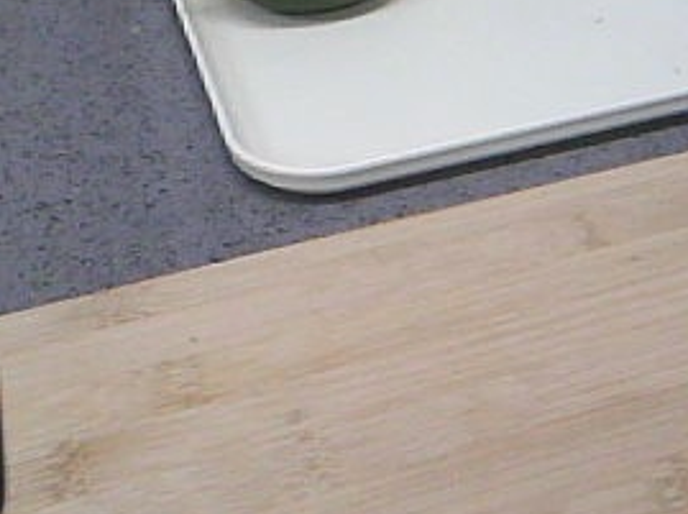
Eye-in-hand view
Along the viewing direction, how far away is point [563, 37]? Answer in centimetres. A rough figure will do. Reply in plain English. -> The depth of point [563, 37] is 47 cm.
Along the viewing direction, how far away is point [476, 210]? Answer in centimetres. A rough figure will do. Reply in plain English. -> The depth of point [476, 210] is 37 cm.
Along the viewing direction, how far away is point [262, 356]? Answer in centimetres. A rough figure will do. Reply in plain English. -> The depth of point [262, 356] is 33 cm.
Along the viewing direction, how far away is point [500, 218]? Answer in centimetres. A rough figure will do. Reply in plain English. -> The depth of point [500, 218] is 37 cm.
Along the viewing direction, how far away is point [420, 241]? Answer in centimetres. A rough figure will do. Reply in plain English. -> The depth of point [420, 241] is 36 cm.
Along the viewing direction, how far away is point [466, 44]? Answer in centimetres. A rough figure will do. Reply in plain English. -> The depth of point [466, 44] is 47 cm.
